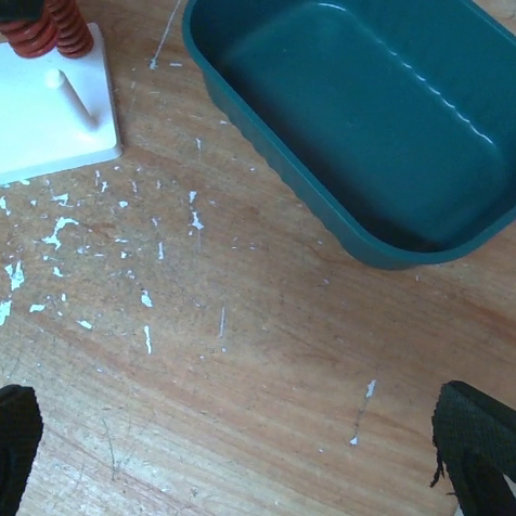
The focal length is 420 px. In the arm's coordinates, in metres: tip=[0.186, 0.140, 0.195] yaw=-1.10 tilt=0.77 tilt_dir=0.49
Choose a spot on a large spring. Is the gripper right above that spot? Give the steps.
Large spring: at (33, 38)
Going straight down, the gripper lands at: (247, 395)
Gap right in the image ≈ -0.111 m
Gap up in the image ≈ 0.182 m
Image right, in the arm's axes = (cos(yaw), sin(yaw)) = (cos(-1.10), sin(-1.10)) = (0.454, -0.891)
Image up, in the arm's axes = (-sin(yaw), cos(yaw)) = (0.891, 0.454)
Move = gap right × image right + gap up × image up = -0.111 × (0.454, -0.891) + 0.182 × (0.891, 0.454) = (0.112, 0.182) m
Goal = tip + move = (0.186, 0.140) + (0.112, 0.182) = (0.298, 0.322) m
Length of the move = √(0.112² + 0.182²) = 0.214 m
Lined up (within 0.02 m)? 0.214 ≥ 0.02, so no
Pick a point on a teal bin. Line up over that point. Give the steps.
Teal bin: at (408, 118)
Going straight down, the gripper lands at: (247, 395)
Gap right in the image ≈ 0.123 m
Gap up in the image ≈ 0.198 m
Image right, in the arm's axes = (cos(yaw), sin(yaw)) = (cos(-1.10), sin(-1.10)) = (0.454, -0.891)
Image up, in the arm's axes = (-sin(yaw), cos(yaw)) = (0.891, 0.454)
Move = gap right × image right + gap up × image up = 0.123 × (0.454, -0.891) + 0.198 × (0.891, 0.454) = (0.232, -0.020) m
Goal = tip + move = (0.186, 0.140) + (0.232, -0.020) = (0.418, 0.120) m
Length of the move = √(0.232² + (-0.020)²) = 0.233 m
Already lined up (within 0.02 m)? 0.233 ≥ 0.02, so no
